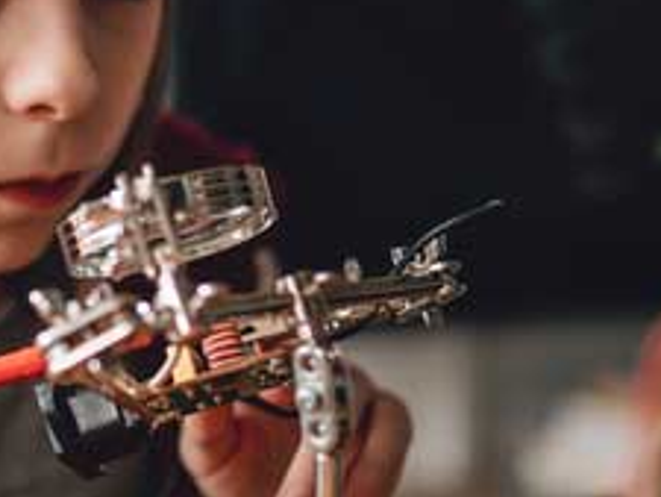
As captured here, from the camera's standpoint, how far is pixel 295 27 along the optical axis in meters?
2.94

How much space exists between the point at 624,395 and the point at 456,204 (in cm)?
81

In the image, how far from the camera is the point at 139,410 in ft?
2.19

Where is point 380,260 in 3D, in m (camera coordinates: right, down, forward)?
(0.02, 0.00, 0.71)

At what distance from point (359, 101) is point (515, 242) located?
0.55 m

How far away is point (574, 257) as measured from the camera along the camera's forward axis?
11.4 ft

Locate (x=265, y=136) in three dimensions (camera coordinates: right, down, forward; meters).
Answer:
(-0.11, -0.18, 2.91)

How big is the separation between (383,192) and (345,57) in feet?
0.77

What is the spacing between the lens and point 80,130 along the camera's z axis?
86 centimetres

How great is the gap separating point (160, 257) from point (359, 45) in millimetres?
2374

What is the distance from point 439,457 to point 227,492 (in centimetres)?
253

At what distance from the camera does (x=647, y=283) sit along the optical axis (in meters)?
3.59

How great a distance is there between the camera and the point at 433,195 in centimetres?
301

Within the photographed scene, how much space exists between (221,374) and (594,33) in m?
1.01

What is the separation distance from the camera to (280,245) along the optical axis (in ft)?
4.06

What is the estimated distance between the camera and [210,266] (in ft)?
3.60

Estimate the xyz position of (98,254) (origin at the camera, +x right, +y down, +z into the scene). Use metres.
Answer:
(-0.09, 0.00, 0.65)

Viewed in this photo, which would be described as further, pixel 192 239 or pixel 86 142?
pixel 86 142

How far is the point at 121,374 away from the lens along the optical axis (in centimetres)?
65
